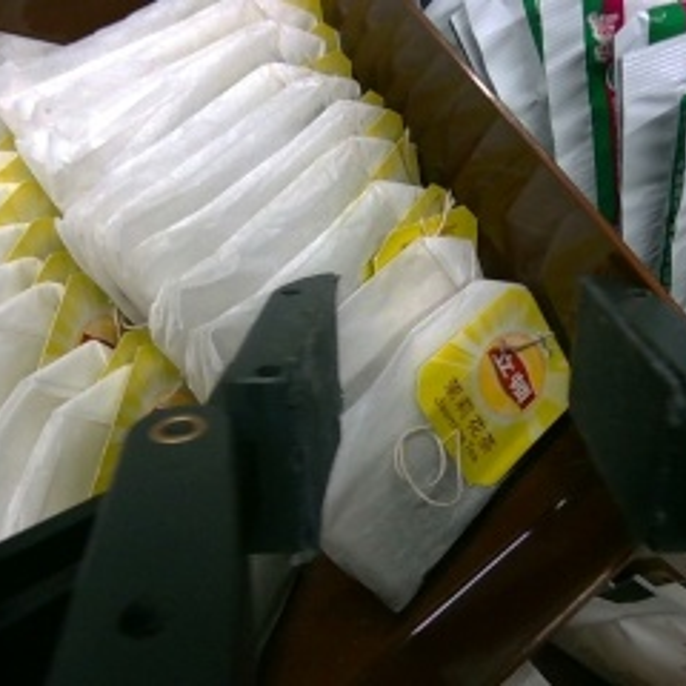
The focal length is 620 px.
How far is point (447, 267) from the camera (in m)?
0.113
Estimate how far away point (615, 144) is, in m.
0.108
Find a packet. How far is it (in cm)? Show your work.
Location: (461, 401)
Endpoints: (334, 559), (537, 307)
Size in pixels = √((537 - 334)² + (559 - 307)²) = 324 px
Real size ≈ 5.9 cm
Depth = focal length · real size / size in pixels = 620 · 5.9 / 324 = 11.3 cm
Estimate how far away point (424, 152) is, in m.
0.121
